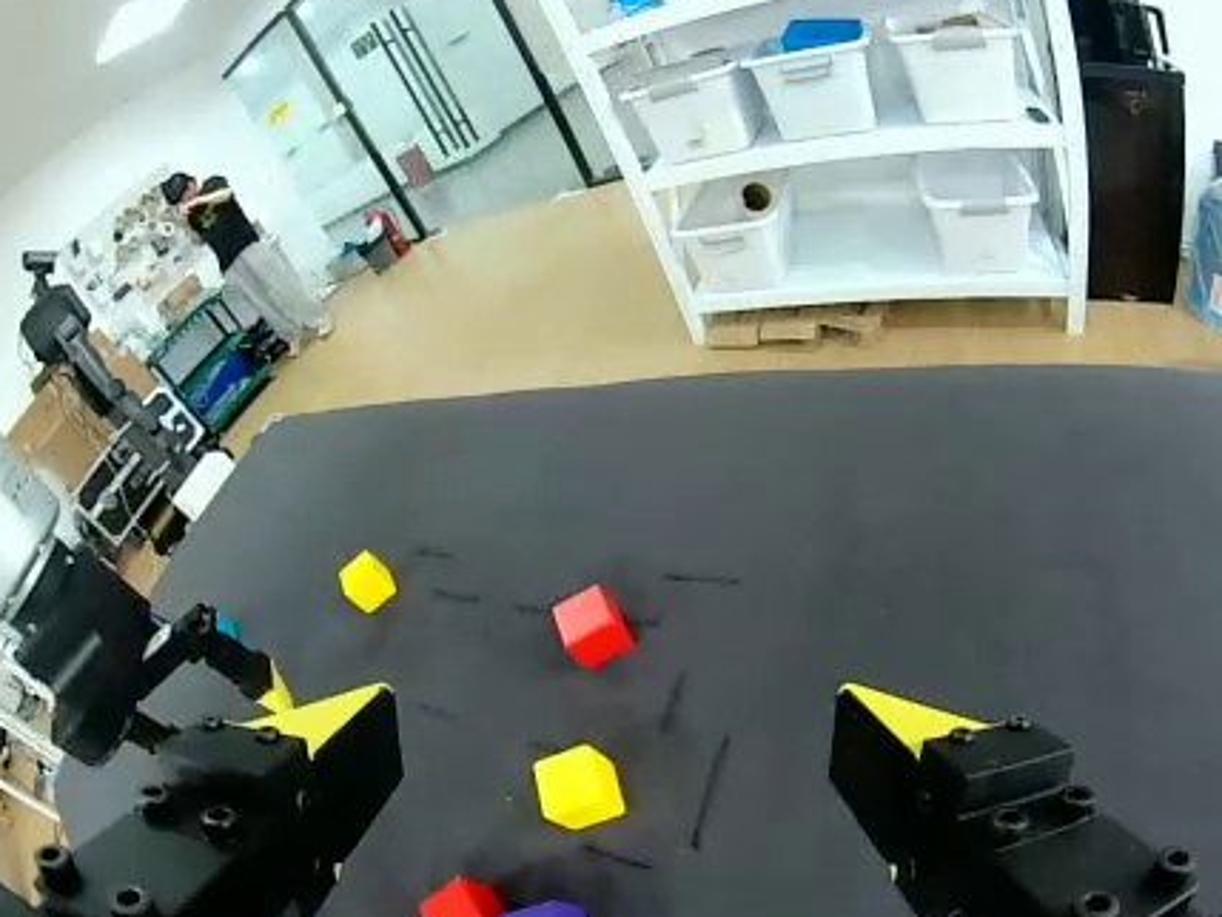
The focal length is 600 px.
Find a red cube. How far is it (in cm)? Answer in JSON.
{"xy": [591, 619], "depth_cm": 31.5}
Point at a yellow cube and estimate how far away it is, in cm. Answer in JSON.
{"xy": [576, 781], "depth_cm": 25.1}
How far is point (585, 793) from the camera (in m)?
0.246
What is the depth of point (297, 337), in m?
3.561
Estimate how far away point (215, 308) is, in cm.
352.9
